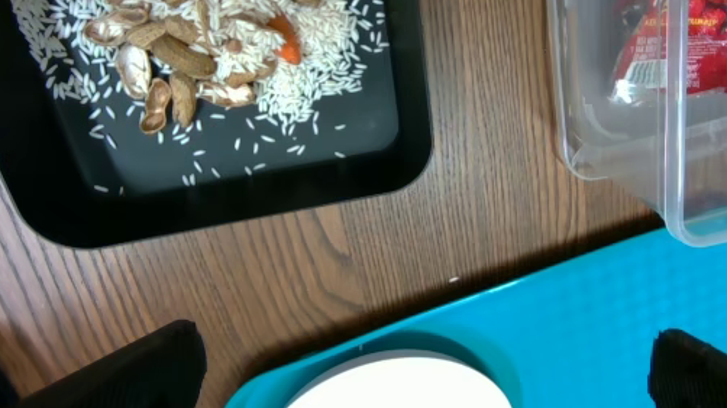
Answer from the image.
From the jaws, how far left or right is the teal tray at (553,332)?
Roughly 9.2 cm right for the teal tray at (553,332).
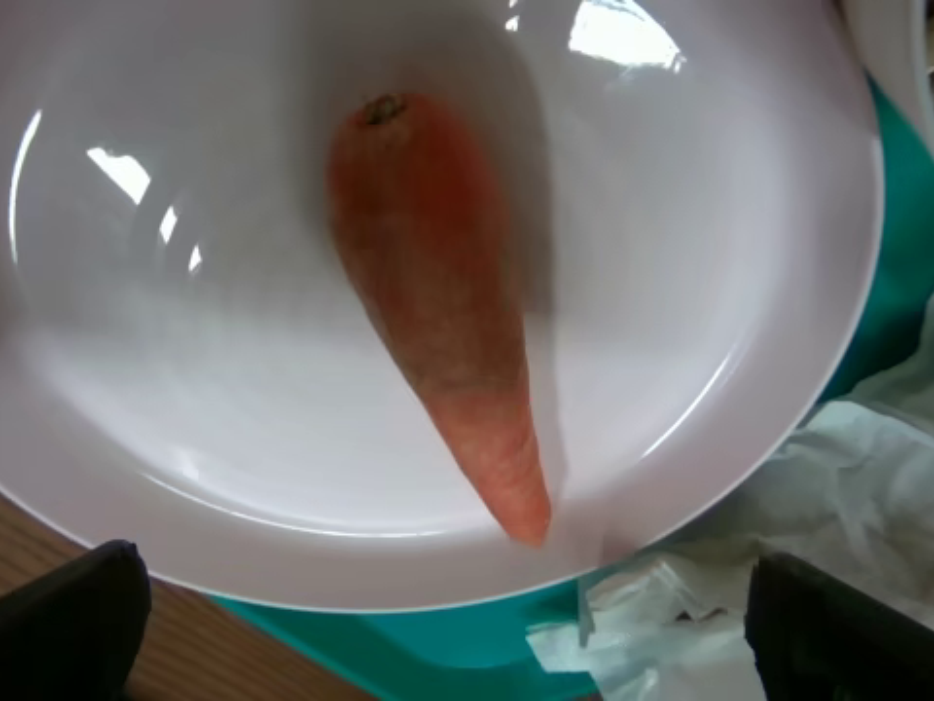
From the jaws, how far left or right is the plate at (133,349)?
Roughly 6.9 cm left for the plate at (133,349).
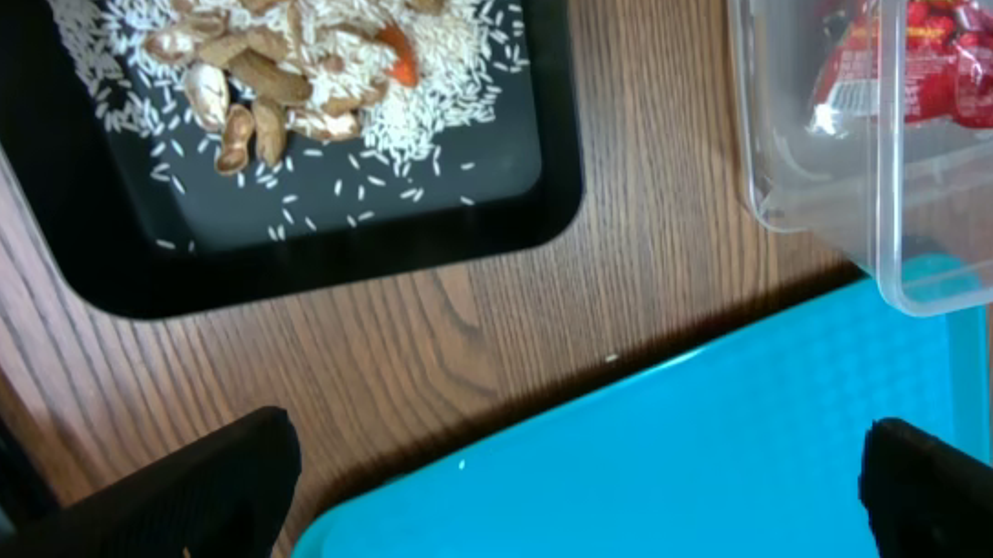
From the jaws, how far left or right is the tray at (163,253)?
Roughly 17.4 cm left for the tray at (163,253).
